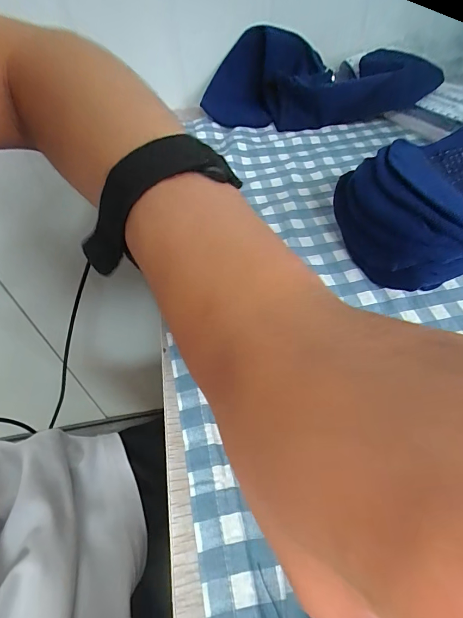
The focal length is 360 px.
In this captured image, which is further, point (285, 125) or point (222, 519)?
point (285, 125)

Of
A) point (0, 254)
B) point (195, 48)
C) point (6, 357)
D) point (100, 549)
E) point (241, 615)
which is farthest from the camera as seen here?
point (6, 357)

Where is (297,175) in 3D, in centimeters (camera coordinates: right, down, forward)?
(5.9, -11.9, 31.9)

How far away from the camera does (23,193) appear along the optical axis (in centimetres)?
47.0

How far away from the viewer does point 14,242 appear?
1.716 ft

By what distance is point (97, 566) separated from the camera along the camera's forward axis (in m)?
0.28

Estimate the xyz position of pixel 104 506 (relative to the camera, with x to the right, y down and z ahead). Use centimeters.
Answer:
(-11.1, 17.2, 32.1)

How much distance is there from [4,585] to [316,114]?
0.46 m

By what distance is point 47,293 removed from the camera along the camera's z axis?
0.60 meters

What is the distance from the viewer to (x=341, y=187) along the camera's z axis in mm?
241

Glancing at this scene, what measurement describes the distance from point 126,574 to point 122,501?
0.199 ft

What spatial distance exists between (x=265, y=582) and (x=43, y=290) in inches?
22.61

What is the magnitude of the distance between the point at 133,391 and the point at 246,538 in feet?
2.32

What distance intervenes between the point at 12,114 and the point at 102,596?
32.6cm

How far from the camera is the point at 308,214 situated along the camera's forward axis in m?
0.28

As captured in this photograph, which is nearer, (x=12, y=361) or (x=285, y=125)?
(x=285, y=125)

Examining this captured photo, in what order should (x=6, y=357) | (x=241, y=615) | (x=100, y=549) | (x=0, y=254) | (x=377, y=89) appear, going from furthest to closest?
(x=6, y=357)
(x=0, y=254)
(x=377, y=89)
(x=100, y=549)
(x=241, y=615)

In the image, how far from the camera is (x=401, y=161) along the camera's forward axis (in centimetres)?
21.2

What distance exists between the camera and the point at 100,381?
798 mm

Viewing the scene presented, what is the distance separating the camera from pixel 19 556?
25.3cm

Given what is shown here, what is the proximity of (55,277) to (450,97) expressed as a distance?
22.29 inches

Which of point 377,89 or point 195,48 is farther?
point 195,48

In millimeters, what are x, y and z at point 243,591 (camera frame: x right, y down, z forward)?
(5, 105, 137)
